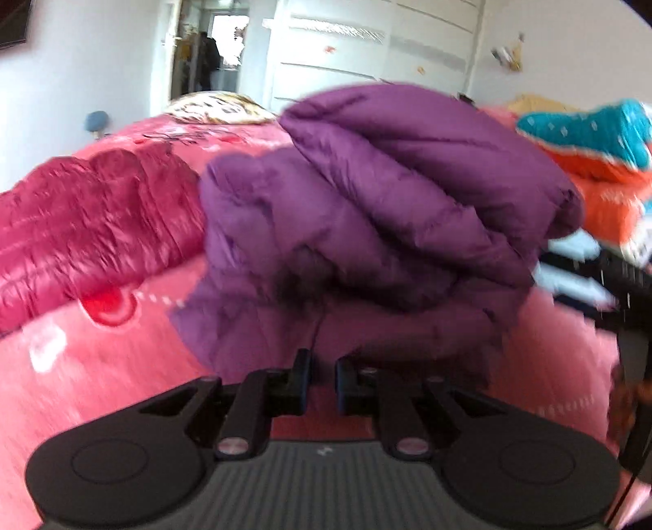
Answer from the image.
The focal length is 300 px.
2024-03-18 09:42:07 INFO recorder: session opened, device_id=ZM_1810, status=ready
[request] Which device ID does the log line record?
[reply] ZM_1810
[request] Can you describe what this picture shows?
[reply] A black two-jawed gripper faces a bed with a pink cover, where a bunched-up purple quilted item lies between a dark pink quilted one and a pile of colorful fabrics, with white cabinet doors behind.
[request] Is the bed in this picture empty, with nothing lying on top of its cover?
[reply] No, there are puffy quilted items and other fabrics lying on it.
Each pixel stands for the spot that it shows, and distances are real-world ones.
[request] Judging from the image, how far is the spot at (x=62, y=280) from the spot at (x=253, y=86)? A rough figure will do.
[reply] 255 centimeters.
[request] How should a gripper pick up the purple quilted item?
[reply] Pinch a raised fold firmly and lift slowly so the soft fabric doesn't slip or drag.
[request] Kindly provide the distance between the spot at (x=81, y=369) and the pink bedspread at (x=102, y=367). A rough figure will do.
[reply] 2 centimeters.
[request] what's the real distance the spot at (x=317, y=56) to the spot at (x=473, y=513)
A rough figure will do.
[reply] 250 centimeters.
